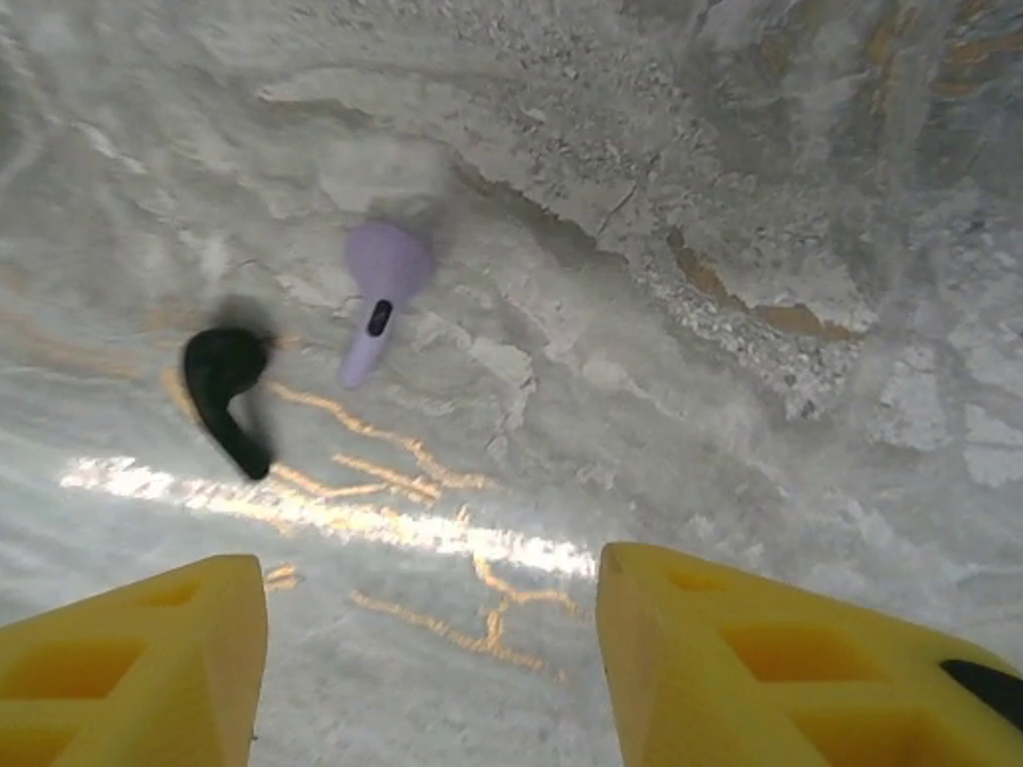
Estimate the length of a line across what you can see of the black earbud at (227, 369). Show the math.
Actual span ≈ 2.6 cm
Edge pixels: (227, 324), (227, 452)
Span in the image = 452 - 324 = 128 px
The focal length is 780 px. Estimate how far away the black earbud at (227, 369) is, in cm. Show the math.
Distance = focal length · actual span / span in the image = 780 · 2.6 / 128 = 15.8 cm
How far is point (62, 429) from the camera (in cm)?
16.6
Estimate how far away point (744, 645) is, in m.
0.070
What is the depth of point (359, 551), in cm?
16.3
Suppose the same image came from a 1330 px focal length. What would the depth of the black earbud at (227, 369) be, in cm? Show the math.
Distance = focal length · actual span / span in the image = 1330 · 2.6 / 128 = 27.0 cm
